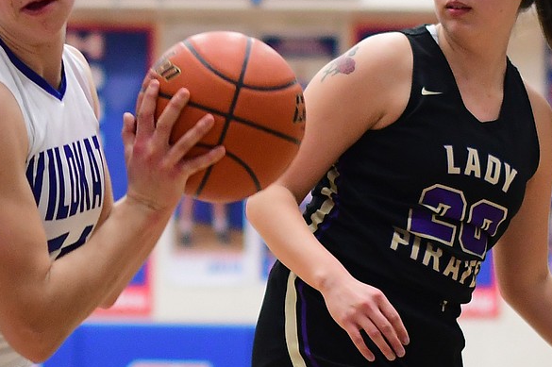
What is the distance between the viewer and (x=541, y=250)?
20.2 ft

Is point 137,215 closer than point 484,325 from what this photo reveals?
Yes

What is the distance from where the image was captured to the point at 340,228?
5.49 metres

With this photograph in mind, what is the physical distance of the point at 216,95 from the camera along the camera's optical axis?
4741 millimetres

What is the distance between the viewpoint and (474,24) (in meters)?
5.57

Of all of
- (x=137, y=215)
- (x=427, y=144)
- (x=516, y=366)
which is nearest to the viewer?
(x=137, y=215)

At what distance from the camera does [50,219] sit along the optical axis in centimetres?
484

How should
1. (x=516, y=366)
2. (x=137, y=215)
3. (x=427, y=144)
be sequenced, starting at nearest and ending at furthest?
(x=137, y=215), (x=427, y=144), (x=516, y=366)

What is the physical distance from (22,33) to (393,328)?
931 mm

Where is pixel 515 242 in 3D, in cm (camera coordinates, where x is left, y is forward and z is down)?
(-59, 615, 15)

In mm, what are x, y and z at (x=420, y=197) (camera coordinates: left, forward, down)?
(-313, 5378, 31)

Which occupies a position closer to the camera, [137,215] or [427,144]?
[137,215]

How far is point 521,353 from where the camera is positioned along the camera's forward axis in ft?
54.3

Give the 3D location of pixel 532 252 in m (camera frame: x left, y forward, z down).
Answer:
(-0.63, 6.15, 0.17)

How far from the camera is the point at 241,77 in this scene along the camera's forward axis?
487 cm

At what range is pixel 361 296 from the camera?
491 cm

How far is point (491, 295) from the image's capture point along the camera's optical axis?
1661cm

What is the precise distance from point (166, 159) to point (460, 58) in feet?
4.33

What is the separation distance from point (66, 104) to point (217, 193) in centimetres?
37

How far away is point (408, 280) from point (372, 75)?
45cm

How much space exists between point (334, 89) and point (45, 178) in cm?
85

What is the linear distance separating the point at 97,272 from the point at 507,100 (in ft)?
5.16
